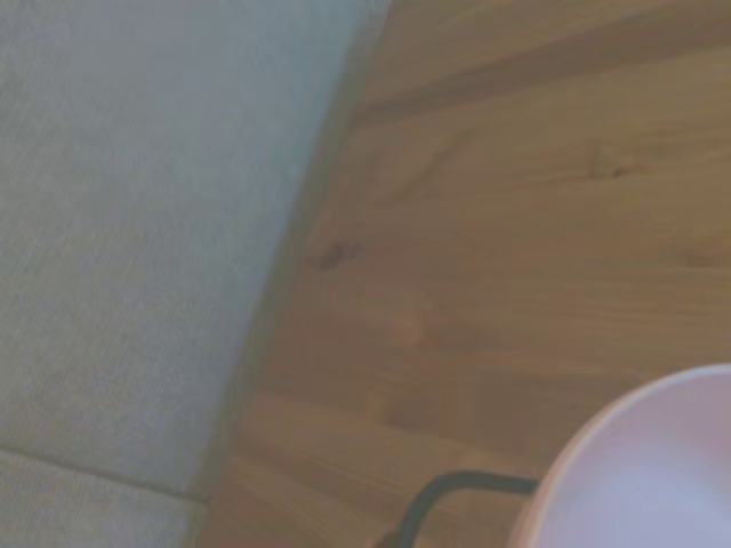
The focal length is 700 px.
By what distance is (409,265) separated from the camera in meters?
0.436

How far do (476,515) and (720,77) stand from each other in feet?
0.743

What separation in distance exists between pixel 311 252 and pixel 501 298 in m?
0.207

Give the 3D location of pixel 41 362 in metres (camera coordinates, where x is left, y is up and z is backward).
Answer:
(0.231, -0.061, -0.510)

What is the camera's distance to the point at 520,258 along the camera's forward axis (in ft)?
1.204

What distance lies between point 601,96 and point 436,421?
7.51 inches

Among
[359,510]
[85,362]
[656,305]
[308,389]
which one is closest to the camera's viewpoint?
[656,305]

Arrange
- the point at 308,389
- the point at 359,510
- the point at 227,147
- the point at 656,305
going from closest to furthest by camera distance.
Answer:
the point at 656,305
the point at 359,510
the point at 308,389
the point at 227,147

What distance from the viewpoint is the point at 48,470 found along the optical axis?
494mm

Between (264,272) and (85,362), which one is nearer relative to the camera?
(85,362)

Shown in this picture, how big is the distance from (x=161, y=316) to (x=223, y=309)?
54mm

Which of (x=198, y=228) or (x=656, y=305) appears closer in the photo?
(x=656, y=305)

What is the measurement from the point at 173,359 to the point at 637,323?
0.384 meters

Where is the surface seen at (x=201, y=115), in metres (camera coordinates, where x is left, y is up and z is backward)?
(0.136, 0.137, -0.595)

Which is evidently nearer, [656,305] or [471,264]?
[656,305]

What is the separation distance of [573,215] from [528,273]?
36mm

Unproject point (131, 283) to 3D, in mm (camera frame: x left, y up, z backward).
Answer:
(181, -5, -552)

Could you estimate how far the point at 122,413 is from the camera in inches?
21.38

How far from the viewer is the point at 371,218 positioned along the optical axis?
0.490 meters

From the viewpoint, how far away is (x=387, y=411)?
0.397 meters

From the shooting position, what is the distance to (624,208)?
33.0cm

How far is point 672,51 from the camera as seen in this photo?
1.131 feet

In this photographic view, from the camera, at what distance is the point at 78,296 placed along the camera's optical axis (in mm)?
527
